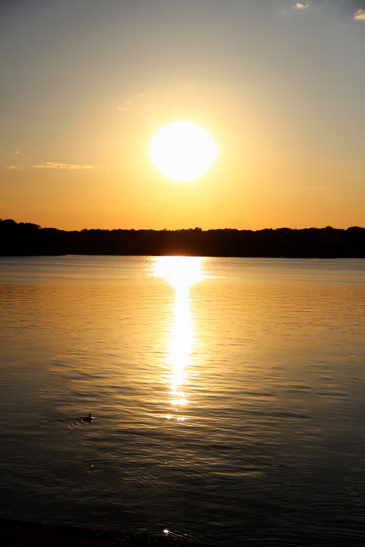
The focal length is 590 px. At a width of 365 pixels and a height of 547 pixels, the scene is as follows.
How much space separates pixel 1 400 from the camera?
1748 cm

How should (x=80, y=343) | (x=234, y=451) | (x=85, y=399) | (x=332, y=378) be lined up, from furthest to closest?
(x=80, y=343)
(x=332, y=378)
(x=85, y=399)
(x=234, y=451)

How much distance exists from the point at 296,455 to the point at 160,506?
13.1 ft

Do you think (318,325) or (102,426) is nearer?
(102,426)

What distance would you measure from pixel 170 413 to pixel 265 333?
1908 centimetres

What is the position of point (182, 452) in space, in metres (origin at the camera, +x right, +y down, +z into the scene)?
(0.01, 4.02, 13.11)

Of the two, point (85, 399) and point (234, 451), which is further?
point (85, 399)

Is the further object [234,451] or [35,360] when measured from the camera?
[35,360]

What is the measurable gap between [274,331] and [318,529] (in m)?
26.7

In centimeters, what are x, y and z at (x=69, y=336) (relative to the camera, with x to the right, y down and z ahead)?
(-627, 350, 3259)

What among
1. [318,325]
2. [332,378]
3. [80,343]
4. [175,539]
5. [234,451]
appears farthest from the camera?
[318,325]

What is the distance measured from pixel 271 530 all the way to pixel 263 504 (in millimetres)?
939

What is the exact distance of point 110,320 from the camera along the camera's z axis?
135ft

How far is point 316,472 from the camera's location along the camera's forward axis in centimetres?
1195

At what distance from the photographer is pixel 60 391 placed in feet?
62.3

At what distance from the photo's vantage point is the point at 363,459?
1273cm

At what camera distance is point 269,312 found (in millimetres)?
48562

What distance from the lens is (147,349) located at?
28.1 meters

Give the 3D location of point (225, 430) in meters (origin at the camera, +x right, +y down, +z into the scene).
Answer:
(1.08, 3.96, 14.72)

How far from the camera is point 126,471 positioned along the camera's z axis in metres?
11.8

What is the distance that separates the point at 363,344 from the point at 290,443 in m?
18.8

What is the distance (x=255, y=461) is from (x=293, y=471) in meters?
0.88

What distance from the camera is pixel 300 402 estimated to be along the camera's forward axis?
1800 centimetres
